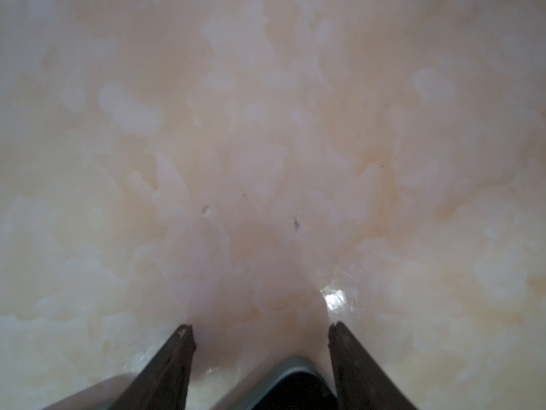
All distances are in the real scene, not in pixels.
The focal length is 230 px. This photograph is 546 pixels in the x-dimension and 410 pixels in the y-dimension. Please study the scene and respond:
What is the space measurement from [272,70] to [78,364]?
140 mm

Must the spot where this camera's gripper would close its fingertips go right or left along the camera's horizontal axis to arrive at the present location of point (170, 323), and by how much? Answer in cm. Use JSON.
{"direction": "left", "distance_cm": 3.7}

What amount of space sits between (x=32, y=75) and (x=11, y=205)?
0.049m

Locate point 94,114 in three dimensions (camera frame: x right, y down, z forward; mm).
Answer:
(-72, -34, 88)

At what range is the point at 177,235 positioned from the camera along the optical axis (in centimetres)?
9.4

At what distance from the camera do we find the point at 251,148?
96mm

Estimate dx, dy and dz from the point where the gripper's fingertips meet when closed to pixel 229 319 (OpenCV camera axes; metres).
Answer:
(-0.012, -0.005, 0.004)

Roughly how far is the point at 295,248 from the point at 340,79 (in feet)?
0.231

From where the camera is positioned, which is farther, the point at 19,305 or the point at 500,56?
the point at 500,56

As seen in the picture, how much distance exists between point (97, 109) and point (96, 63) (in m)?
0.017

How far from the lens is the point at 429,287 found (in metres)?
0.109

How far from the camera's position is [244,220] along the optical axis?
0.097 metres

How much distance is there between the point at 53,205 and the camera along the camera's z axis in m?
0.087

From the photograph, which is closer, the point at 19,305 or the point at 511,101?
the point at 19,305

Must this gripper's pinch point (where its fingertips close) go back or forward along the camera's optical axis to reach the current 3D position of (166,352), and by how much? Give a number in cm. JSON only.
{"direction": "back", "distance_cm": 1.9}

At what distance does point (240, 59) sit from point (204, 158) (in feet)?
0.134

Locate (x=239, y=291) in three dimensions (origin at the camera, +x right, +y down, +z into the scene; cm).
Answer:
(-1.5, 3.5, 9.8)

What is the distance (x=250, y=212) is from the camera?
0.319ft

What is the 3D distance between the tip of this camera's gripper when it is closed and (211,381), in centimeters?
3.0

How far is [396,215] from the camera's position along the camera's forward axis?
0.346 ft

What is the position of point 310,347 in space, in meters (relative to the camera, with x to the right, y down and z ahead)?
(0.016, 0.059, 0.103)

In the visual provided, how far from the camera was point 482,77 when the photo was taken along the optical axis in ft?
0.353

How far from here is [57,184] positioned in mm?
87

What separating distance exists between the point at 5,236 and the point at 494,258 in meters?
0.212
